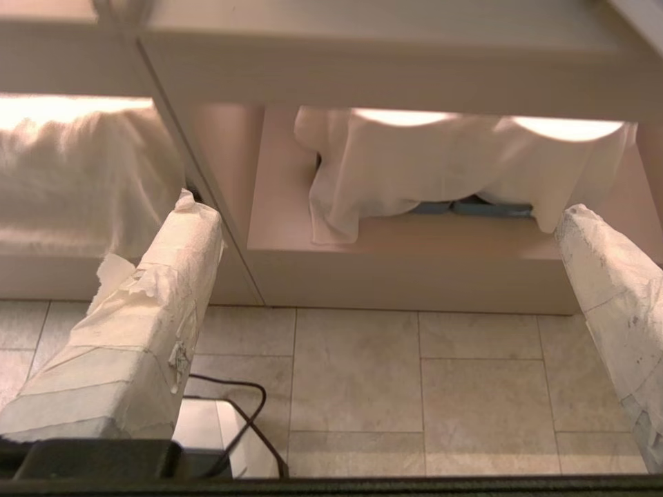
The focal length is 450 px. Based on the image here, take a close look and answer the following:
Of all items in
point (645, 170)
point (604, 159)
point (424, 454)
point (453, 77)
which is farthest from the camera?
point (424, 454)

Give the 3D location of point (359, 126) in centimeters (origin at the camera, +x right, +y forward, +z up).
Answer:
(4.4, 68.8, 18.7)

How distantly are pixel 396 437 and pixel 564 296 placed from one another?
1.768ft

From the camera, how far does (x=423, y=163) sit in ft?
2.404

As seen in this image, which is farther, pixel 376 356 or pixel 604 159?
pixel 376 356

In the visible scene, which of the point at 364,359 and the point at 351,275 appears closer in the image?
the point at 351,275

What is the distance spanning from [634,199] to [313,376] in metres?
0.847

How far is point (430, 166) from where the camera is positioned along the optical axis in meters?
0.736

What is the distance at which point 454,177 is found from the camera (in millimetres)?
757

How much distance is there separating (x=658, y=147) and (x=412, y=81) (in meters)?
0.752

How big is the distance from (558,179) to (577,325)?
2.194ft

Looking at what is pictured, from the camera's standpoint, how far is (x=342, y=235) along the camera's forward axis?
86.3 centimetres

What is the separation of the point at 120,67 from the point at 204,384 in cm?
89.4

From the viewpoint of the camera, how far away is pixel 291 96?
47.4cm

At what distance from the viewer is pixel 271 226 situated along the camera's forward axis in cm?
87.8

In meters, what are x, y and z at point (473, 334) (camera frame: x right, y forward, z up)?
(0.387, 1.202, -0.233)

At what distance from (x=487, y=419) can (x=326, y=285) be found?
1.788 feet

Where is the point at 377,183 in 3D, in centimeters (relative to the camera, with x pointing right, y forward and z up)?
(8.1, 77.5, 11.2)

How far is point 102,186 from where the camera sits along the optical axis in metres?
0.799

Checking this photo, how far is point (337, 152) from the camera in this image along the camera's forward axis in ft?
2.576

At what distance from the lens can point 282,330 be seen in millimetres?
1214

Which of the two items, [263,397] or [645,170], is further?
[263,397]

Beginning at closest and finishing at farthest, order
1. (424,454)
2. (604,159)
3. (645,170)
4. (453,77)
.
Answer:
1. (453,77)
2. (604,159)
3. (645,170)
4. (424,454)
